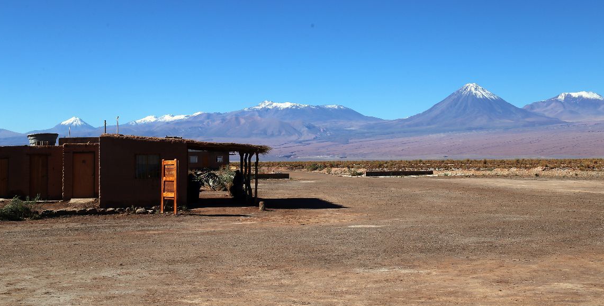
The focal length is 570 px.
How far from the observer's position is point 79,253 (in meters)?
10.8

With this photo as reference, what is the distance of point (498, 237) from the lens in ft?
42.0

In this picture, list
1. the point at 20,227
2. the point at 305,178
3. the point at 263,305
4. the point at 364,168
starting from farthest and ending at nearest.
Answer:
the point at 364,168 → the point at 305,178 → the point at 20,227 → the point at 263,305

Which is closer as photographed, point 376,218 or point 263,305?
point 263,305

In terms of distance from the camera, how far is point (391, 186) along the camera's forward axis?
32446 mm

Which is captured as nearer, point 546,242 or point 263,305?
point 263,305

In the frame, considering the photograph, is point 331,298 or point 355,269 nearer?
point 331,298

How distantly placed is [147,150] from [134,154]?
0.49m

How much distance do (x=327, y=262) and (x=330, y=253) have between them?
0.90m

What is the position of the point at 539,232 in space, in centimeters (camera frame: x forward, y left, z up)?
(1372, -571, -191)

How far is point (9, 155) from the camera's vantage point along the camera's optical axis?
22.1 meters

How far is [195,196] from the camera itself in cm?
2139

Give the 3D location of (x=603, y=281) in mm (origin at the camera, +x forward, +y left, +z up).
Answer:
(8210, -4340, -1850)

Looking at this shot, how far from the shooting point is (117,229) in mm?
14306

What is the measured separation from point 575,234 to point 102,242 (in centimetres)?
1068

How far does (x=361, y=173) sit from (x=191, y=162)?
15397 mm

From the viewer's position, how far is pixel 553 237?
12.8m

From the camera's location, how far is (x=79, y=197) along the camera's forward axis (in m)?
21.2

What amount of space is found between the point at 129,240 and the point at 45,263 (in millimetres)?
2834

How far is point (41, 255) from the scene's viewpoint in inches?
416

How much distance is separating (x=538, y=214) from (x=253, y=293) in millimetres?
12642

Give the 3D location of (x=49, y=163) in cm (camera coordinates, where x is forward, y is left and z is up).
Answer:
(2188, 972, -42)

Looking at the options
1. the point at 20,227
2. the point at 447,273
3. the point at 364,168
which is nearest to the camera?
the point at 447,273
